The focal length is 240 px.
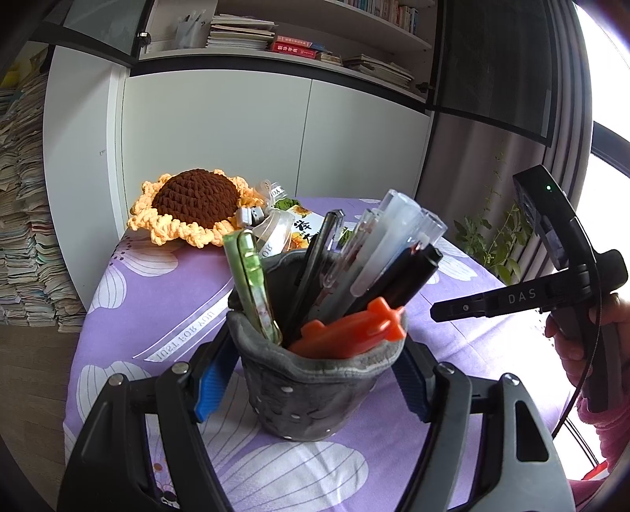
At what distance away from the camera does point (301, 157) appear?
680 mm

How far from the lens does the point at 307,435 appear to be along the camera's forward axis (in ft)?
0.352

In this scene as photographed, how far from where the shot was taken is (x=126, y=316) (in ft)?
0.569

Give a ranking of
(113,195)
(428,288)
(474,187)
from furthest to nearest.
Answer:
(474,187), (113,195), (428,288)

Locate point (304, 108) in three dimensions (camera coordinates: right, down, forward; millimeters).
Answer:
(-34, -425, 598)

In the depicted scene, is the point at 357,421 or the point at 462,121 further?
the point at 462,121

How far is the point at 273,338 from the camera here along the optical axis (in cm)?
8.6

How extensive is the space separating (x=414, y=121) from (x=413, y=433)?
0.948 metres

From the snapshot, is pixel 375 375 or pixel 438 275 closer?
pixel 375 375

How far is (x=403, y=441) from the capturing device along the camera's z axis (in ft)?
0.409

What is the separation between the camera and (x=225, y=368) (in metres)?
0.089

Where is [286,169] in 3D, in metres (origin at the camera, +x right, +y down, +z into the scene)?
(-0.088, -0.260, 0.683)

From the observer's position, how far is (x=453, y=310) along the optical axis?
17.9 centimetres

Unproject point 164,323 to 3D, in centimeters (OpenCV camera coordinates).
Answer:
(-13.8, 6.0, 18.2)

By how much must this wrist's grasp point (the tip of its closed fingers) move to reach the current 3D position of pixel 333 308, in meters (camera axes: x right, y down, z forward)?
(0.007, -0.016, -0.043)

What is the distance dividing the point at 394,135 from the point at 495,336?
76.5cm

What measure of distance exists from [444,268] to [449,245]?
4.31 inches

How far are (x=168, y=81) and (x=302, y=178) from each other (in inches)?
19.64

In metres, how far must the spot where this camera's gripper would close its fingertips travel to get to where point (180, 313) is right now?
0.145

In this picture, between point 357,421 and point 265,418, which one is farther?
point 357,421

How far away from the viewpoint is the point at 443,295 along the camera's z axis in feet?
0.940

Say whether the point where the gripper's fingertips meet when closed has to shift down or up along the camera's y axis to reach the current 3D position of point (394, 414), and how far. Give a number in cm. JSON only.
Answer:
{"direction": "down", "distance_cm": 8.2}

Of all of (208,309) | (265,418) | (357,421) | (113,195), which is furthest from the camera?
(113,195)

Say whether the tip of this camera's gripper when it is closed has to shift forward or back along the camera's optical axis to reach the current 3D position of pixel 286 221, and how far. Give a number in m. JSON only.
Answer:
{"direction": "forward", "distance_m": 0.138}

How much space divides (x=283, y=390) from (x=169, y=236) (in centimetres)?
24.2

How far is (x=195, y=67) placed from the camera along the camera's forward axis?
419mm

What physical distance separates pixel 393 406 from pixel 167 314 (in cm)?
21.2
